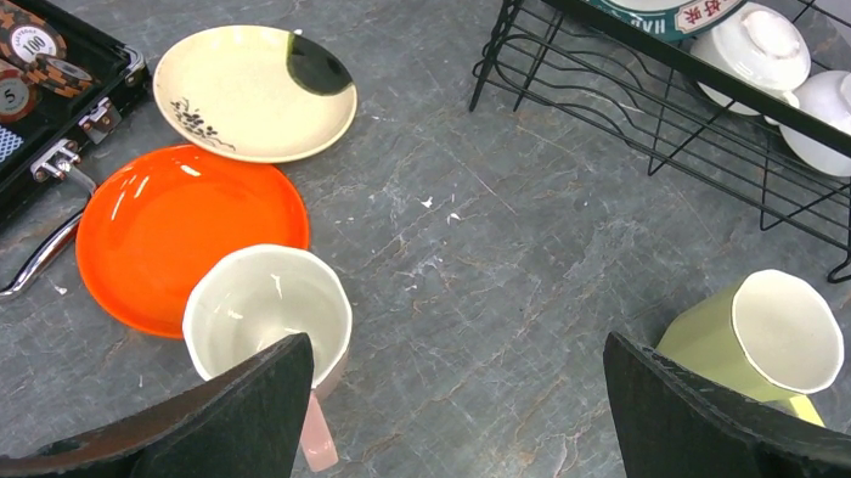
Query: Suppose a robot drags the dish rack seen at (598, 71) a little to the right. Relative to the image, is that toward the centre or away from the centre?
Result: away from the centre
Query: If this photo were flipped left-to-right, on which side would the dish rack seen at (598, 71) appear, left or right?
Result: left
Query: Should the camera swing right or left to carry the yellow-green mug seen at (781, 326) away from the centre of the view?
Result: left
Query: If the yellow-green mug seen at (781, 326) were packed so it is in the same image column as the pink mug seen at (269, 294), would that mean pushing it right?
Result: no
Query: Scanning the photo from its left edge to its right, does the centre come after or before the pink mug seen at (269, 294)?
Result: after
